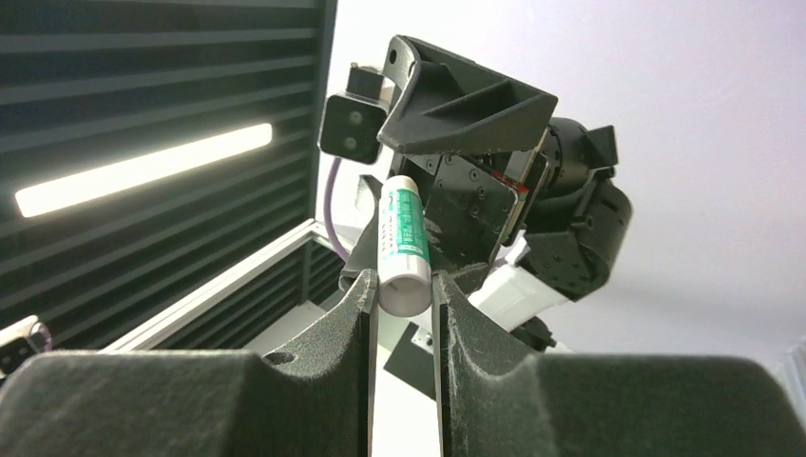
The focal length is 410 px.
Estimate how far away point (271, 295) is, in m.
3.409
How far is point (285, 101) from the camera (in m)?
2.655
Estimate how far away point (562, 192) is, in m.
0.284
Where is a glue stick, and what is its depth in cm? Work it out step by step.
Pixel: (404, 264)
Edge pixels: (378, 246), (427, 246)
Size in the image = 427 - 378 = 49 px
Physical size ~ 1.8 cm
Distance from the camera = focal length * physical size / size in the image = 410 * 1.8 / 49 = 15.1 cm
